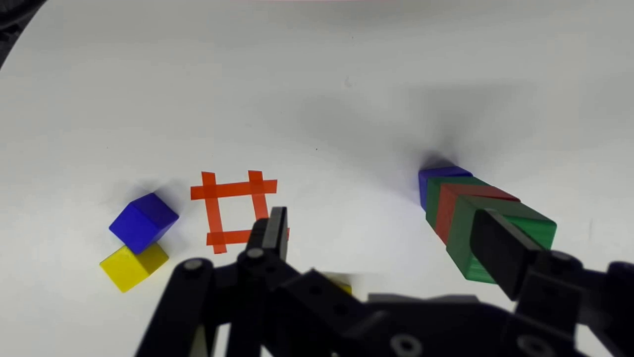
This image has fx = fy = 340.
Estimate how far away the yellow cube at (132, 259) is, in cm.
42.7
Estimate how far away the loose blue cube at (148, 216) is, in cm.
41.2
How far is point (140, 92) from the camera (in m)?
0.43
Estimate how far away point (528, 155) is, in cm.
40.6
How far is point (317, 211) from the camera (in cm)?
44.3
